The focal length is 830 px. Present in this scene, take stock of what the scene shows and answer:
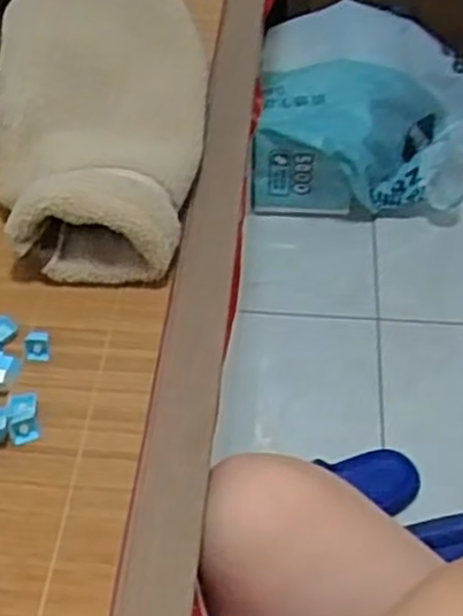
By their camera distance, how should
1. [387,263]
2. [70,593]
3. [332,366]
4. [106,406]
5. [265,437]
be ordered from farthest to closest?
1. [387,263]
2. [332,366]
3. [265,437]
4. [106,406]
5. [70,593]

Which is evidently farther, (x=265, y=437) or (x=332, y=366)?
(x=332, y=366)

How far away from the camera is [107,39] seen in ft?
2.520

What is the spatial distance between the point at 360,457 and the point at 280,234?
48.4 centimetres

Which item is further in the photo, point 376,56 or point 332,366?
point 376,56

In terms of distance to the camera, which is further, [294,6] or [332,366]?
[294,6]

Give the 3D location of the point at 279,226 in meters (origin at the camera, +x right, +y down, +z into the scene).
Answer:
(0.082, -0.140, 1.421)

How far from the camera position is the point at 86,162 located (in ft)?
2.167

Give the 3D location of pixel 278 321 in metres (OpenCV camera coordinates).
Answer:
(0.072, 0.021, 1.274)

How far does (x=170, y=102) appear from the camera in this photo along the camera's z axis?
0.755 m

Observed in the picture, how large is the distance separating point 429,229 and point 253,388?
457 mm

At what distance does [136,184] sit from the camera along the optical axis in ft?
2.090

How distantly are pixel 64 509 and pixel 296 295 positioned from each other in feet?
2.754

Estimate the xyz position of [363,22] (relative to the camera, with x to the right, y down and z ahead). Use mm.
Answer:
(230, -498, 1454)

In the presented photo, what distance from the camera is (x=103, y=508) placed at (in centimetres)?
51.6

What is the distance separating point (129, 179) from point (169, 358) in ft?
0.481

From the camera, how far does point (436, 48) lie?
149.3cm

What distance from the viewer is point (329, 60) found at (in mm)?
1365

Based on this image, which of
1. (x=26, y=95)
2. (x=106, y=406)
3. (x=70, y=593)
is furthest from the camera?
(x=26, y=95)

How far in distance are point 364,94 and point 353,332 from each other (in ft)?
1.324

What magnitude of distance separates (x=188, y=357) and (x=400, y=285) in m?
0.778

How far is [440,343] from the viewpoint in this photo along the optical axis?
1.244m

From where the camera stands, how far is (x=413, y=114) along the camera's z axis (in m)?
1.449
